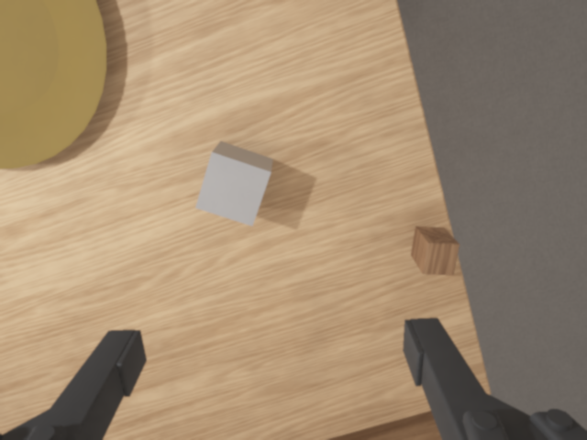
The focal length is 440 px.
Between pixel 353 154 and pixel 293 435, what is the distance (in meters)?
0.379

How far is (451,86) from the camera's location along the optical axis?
1.133 metres

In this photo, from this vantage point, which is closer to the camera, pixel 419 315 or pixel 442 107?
pixel 419 315

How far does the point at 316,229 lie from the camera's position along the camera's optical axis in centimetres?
47.6

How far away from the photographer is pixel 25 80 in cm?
41.5

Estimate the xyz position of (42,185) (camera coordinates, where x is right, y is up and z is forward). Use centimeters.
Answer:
(-26.0, 3.6, 45.5)

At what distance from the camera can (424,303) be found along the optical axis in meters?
0.510

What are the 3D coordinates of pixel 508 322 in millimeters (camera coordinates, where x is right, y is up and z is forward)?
(678, -322, 1384)

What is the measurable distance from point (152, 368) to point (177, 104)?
1.052 feet

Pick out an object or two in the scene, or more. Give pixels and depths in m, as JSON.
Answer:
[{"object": "block", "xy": [234, 182], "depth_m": 0.399}]

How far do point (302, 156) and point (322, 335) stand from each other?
21.9 cm

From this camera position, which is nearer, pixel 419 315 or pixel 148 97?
pixel 148 97

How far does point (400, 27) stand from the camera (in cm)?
40.7

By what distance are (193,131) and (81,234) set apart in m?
0.170

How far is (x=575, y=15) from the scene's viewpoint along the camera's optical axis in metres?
1.078

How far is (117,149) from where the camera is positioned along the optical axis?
1.454 feet

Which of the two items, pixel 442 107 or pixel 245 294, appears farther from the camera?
pixel 442 107

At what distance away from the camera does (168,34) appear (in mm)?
406
